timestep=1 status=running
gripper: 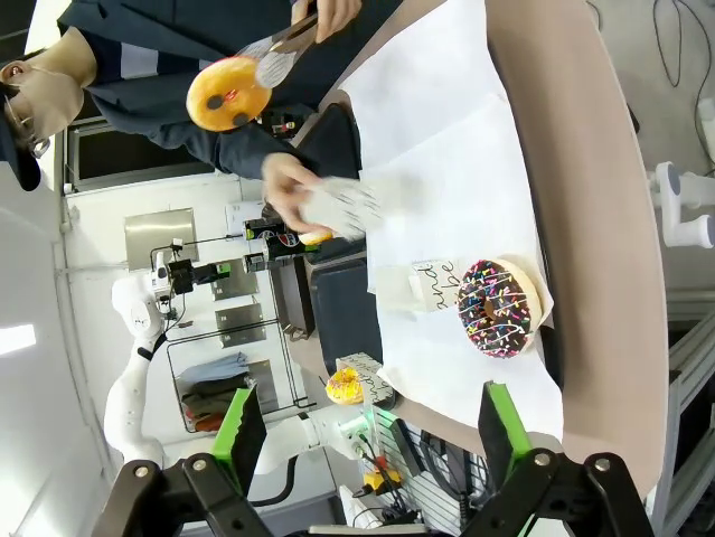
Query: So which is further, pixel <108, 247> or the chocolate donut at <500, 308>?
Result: pixel <108, 247>
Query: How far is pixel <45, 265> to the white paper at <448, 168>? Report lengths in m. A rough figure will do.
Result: 4.2
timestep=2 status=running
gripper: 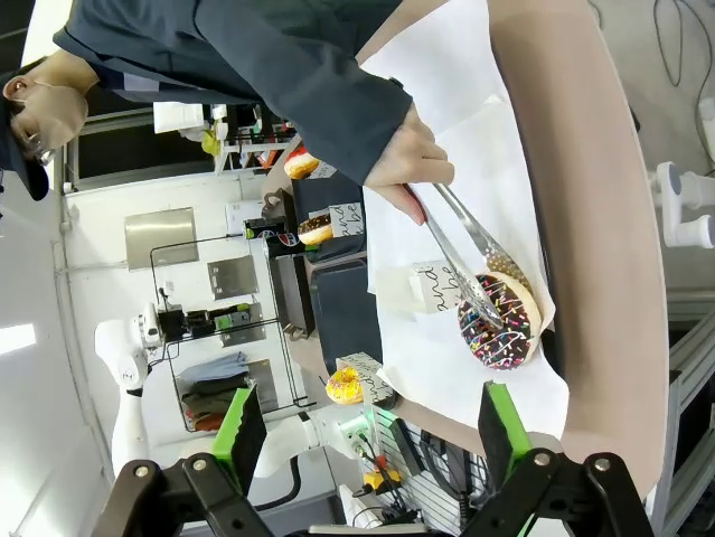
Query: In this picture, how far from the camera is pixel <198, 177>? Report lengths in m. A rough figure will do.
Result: 4.3
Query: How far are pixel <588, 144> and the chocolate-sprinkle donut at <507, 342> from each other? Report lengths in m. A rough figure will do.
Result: 0.2
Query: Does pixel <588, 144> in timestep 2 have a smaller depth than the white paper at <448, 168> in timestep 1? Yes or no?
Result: yes
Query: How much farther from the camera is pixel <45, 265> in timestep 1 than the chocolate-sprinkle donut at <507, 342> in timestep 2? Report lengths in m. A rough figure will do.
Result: 2.9
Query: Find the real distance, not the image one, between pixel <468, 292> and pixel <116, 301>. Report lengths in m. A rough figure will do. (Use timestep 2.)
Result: 4.4
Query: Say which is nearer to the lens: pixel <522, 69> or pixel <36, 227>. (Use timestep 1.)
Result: pixel <522, 69>
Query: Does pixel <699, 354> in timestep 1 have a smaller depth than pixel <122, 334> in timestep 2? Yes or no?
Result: yes
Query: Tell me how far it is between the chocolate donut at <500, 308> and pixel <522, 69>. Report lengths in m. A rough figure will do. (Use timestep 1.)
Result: 0.2
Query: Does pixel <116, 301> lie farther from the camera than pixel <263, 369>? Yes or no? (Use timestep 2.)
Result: no
